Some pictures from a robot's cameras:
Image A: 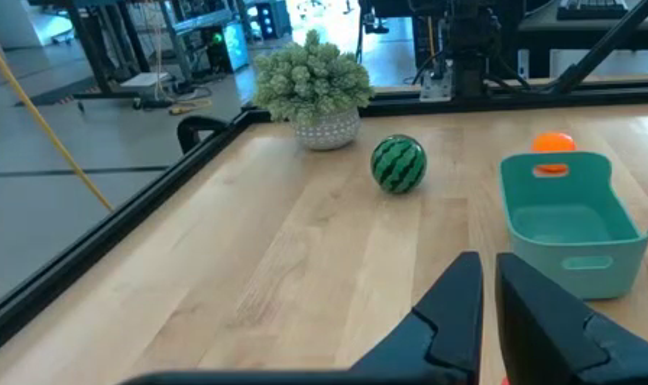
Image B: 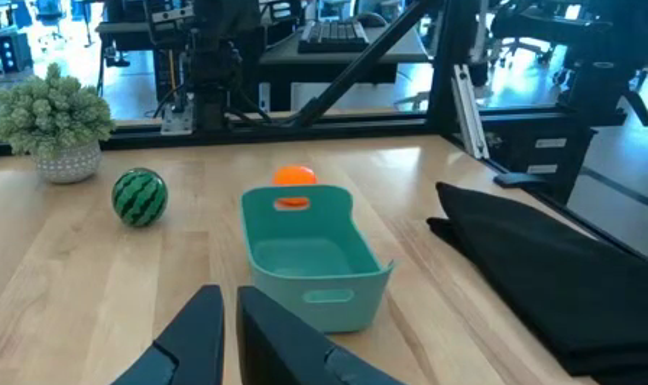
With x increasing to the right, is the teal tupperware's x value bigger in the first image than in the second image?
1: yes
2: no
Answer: 1
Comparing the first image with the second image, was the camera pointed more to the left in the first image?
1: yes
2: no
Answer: 1
